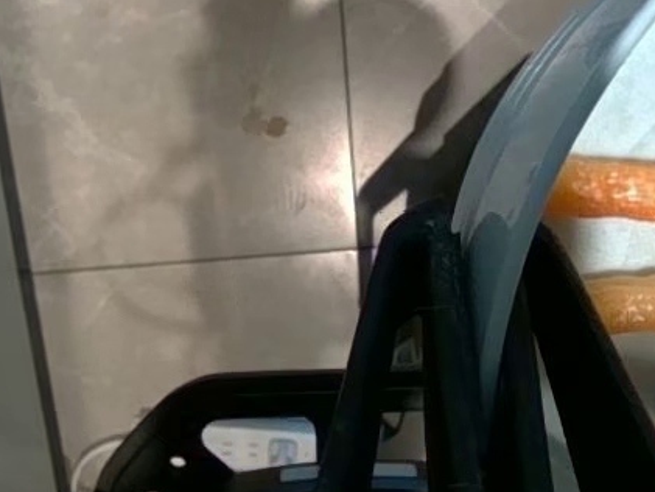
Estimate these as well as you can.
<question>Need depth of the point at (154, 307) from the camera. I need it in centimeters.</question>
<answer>117.4</answer>
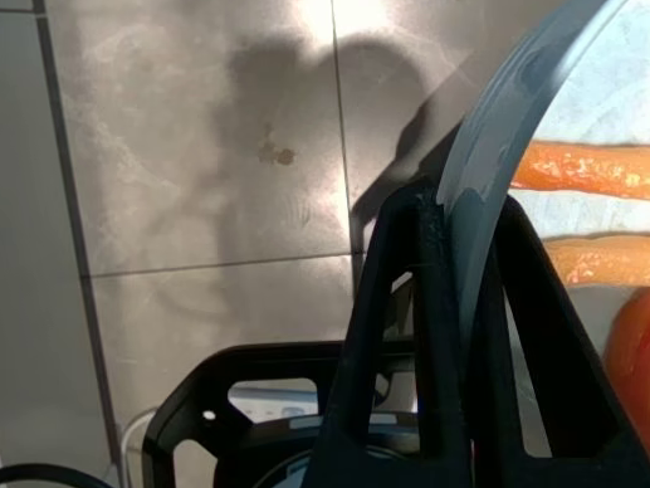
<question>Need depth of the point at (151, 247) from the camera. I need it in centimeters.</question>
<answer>116.6</answer>
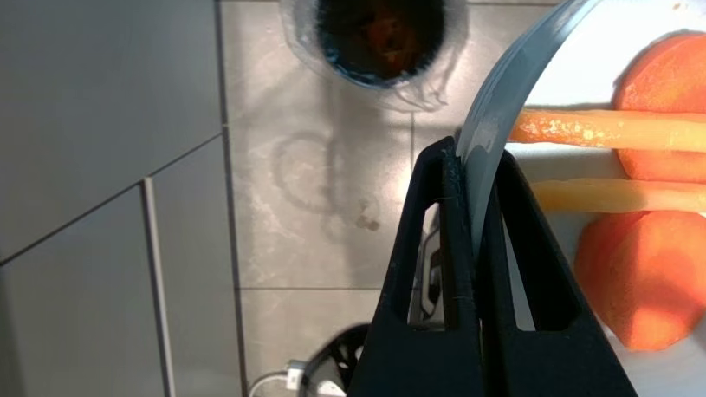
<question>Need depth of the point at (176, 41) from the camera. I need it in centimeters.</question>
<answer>83.4</answer>
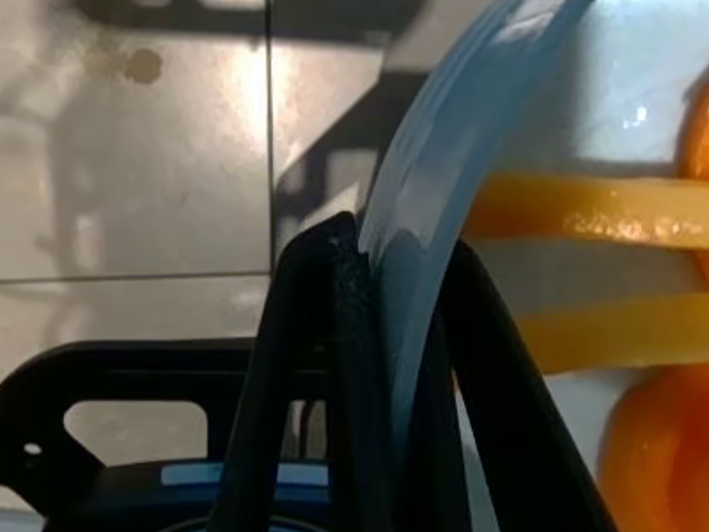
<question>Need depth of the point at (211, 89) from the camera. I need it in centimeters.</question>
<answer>74.3</answer>
